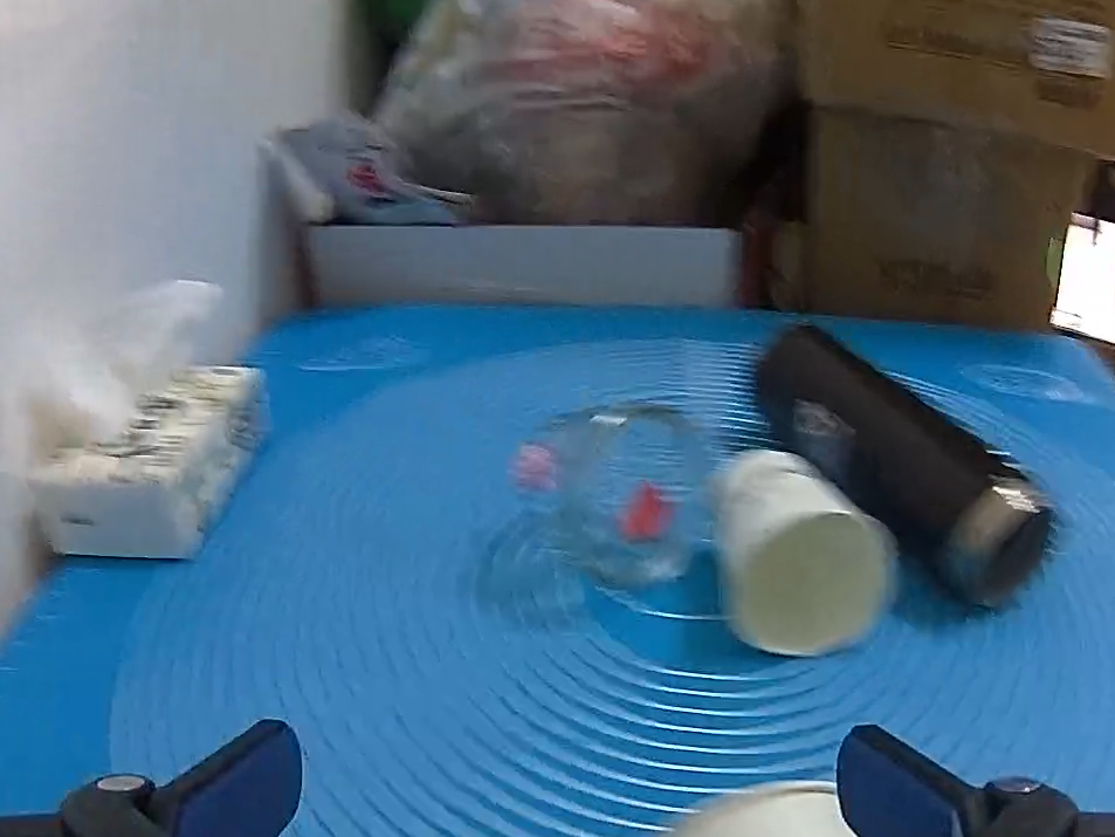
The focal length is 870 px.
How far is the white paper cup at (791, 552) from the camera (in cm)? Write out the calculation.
Physical size ≈ 7.1 cm
Endpoints: (718, 558), (892, 544)
Apparent size = √((892 − 718)² + (558 − 544)²) = 175 px
Distance from the camera = focal length × physical size ÷ apparent size = 870 × 7.1 ÷ 175 = 35.3 cm
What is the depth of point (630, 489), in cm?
37.0
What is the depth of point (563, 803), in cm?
29.8
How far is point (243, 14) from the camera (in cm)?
57.1
